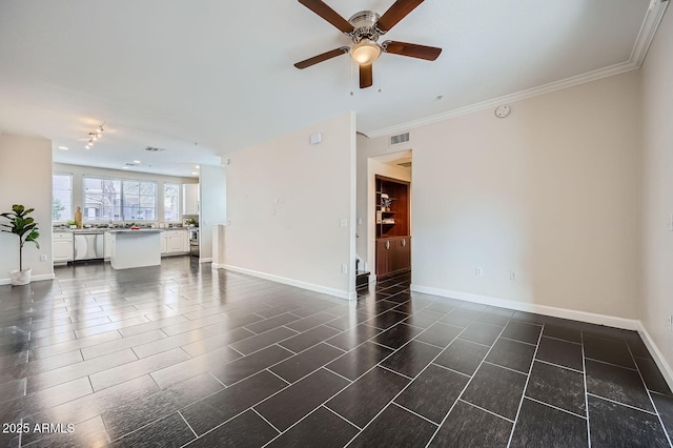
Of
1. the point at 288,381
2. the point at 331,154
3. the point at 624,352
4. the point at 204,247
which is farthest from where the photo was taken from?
the point at 204,247

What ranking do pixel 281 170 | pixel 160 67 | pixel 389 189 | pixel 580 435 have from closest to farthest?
pixel 580 435, pixel 160 67, pixel 281 170, pixel 389 189

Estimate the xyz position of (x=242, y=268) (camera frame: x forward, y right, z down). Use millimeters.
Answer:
(6211, -2096, 995)

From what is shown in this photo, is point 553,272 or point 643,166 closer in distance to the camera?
point 643,166

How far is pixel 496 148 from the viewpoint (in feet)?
12.3

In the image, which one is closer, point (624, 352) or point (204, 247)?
point (624, 352)

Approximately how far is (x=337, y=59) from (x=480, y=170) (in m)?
2.46

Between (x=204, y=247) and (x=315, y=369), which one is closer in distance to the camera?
(x=315, y=369)

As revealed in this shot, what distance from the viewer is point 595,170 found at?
3.09m

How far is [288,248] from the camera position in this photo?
509 centimetres

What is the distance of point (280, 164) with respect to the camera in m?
5.27

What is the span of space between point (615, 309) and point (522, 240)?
1.10 m

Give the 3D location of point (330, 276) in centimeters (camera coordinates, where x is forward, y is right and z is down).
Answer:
(439, -9, 82)

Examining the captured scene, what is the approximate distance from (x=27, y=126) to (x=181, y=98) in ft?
10.7

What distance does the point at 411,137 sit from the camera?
4648 mm

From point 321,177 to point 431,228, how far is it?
6.34 ft

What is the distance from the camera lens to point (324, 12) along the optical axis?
72.0 inches

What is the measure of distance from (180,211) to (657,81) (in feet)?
36.7

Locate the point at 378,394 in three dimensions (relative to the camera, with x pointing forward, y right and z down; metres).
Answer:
(1.86, 0.28, 1.14)

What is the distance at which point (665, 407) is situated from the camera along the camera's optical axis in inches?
68.8

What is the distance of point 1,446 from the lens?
4.61 ft

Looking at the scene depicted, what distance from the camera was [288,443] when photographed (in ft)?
4.74

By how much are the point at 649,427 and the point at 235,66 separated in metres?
4.20
